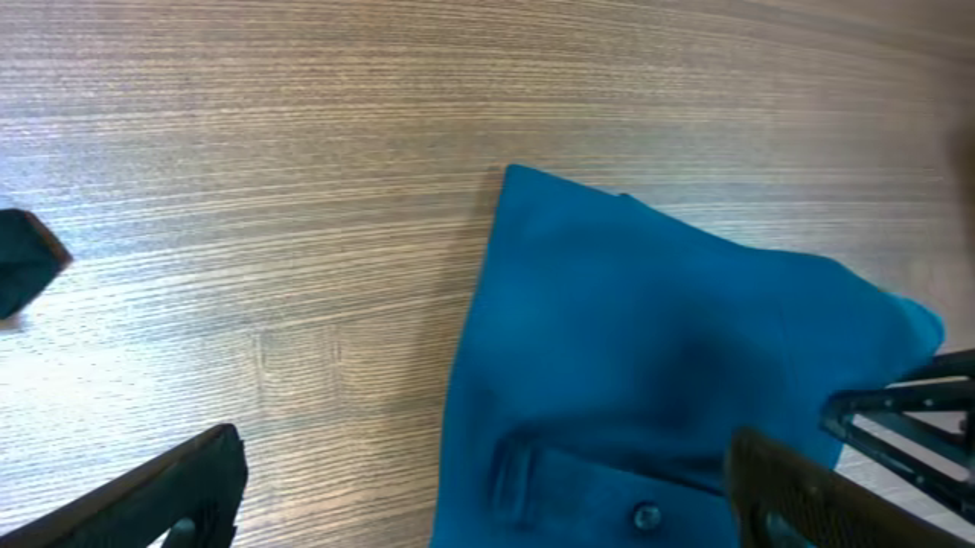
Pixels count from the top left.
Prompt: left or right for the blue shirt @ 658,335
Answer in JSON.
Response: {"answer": "right"}

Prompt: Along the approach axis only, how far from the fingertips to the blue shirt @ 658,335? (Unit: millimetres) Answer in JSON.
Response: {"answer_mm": 177}

